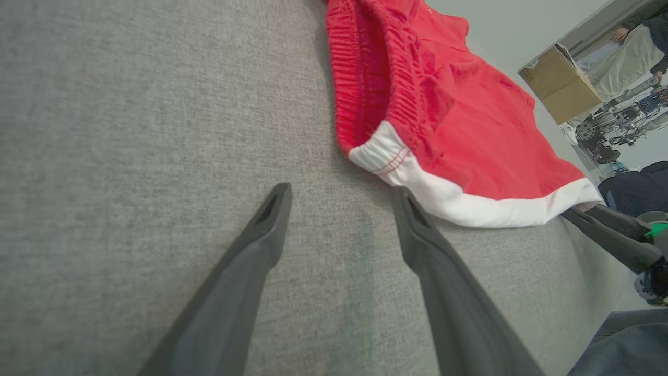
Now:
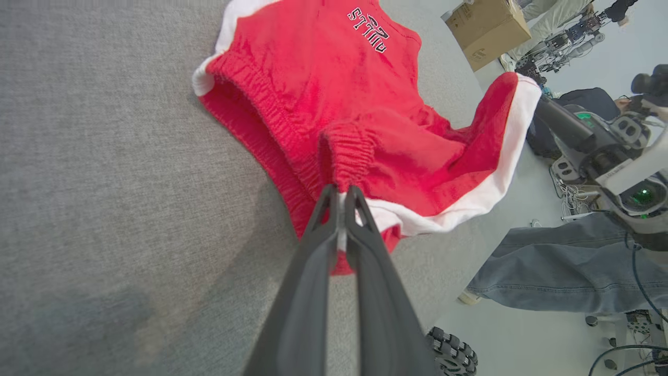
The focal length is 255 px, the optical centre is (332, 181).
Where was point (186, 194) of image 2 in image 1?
[272, 102]
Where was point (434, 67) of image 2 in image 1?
hidden
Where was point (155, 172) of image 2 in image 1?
[246, 73]
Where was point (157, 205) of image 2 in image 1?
[241, 101]
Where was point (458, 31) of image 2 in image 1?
hidden
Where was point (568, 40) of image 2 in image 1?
[640, 113]
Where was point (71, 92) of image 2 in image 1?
out of view
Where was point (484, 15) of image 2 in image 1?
[548, 77]
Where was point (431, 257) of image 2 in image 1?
[539, 282]
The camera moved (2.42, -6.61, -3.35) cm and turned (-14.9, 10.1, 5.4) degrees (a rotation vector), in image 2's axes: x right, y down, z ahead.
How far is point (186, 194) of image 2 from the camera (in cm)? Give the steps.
Match in image 1: (272, 102)
Lens distortion: small
With the camera's turn undone = (272, 102) rotated by (14.9, -10.1, -5.4) degrees = (198, 22)
Parallax in y = 22 - 194 = -172 px
Pixels from centre = 22 - 181 = -159 px
Depth = (focal length * move down - pixels from centre * move ahead) / parallax = (255 * (-6.61) - (-159) * (-3.35)) / (-172) = (-1685.55 - 532.65) / (-172) = -2218.2 / (-172) = 12.9 cm
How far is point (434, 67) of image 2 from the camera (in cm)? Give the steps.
Match in image 1: hidden, so can't triangulate
Depth by eye ~ 38.9 cm
